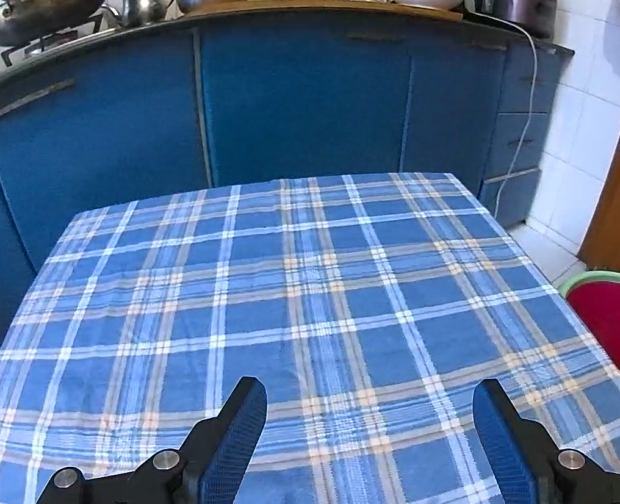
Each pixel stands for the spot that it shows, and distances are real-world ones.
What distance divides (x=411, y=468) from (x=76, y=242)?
46.3 cm

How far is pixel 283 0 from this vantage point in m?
0.56

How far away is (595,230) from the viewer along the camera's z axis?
1097 mm

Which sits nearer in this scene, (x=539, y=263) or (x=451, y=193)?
(x=451, y=193)

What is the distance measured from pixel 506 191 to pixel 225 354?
1.26 meters

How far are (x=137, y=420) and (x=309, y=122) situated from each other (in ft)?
2.08

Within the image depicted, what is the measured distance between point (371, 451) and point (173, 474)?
16.8 cm

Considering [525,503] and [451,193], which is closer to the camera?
[525,503]

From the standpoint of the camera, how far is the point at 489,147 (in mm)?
1056

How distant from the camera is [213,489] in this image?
70 mm

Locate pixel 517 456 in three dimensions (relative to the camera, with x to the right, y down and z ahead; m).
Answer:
(0.046, 0.047, 0.067)

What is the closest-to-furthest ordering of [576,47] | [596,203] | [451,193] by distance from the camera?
[451,193] < [576,47] < [596,203]

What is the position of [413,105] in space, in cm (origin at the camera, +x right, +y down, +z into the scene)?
(23.5, -35.6, 83.0)

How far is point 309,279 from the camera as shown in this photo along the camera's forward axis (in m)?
0.34

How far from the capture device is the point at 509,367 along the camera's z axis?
9.57 inches

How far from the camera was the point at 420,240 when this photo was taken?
0.39 m

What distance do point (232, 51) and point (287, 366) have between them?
543mm

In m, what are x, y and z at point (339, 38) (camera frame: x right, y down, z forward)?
(0.042, -0.419, 0.654)

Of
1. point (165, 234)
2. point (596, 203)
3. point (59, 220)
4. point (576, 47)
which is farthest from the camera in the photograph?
point (596, 203)

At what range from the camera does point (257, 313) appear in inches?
12.23

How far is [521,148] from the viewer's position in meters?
1.16

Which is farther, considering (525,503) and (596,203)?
(596,203)

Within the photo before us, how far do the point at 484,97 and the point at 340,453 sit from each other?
1036mm
